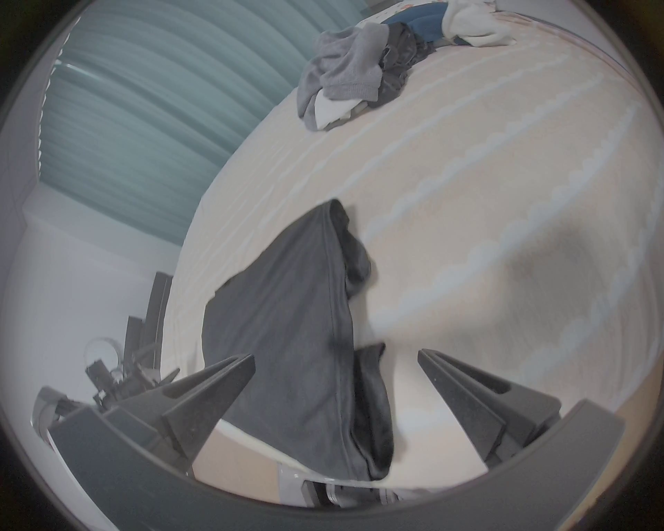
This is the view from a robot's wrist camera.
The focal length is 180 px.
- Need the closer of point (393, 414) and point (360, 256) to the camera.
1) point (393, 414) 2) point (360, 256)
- 1)
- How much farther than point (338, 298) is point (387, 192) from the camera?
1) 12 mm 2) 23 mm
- 2)
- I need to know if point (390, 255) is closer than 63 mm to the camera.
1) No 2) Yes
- 1)
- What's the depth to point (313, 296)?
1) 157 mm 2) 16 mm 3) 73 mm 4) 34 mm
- 1)
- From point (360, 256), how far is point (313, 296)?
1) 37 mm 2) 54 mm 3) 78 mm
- 2)
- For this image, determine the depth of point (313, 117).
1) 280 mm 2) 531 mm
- 1)
